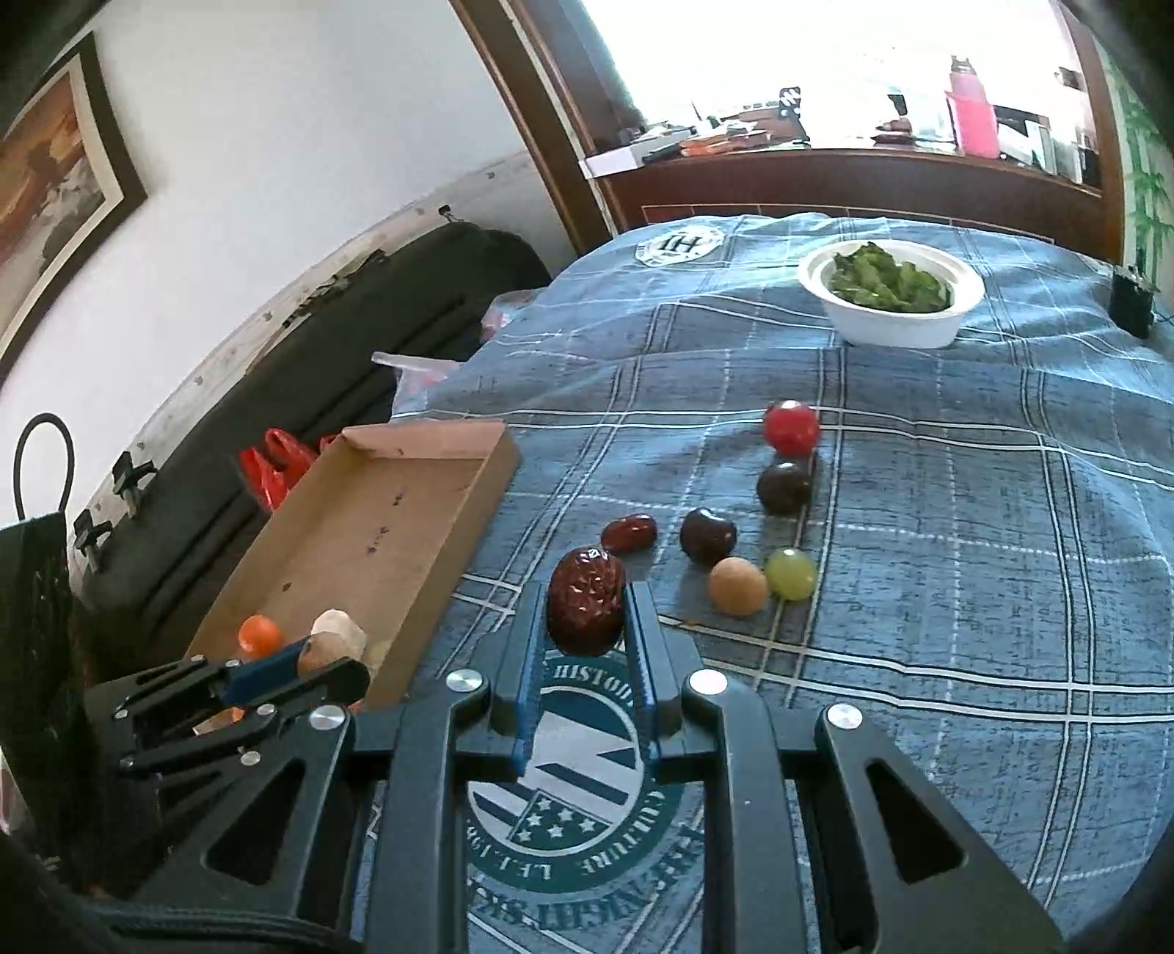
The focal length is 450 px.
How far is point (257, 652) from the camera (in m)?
0.248
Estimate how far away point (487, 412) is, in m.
0.417
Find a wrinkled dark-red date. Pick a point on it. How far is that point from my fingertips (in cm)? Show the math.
Where the fingertips would meet: at (584, 609), depth ≈ 12.9 cm
Wrinkled dark-red date: at (585, 611), depth ≈ 11.6 cm
Ahead = object depth - fingertip depth = 11.6 - 12.9 = -1.3 cm
Right of the fingertips ≈ 0.0 cm
Down from the fingertips ≈ -0.3 cm
Straight-line distance = sqrt(ahead^2 + right^2 + down^2) = sqrt((-1.3)^2 + 0.0^2 + (-0.3)^2) = 1.3 cm
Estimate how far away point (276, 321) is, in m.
1.079
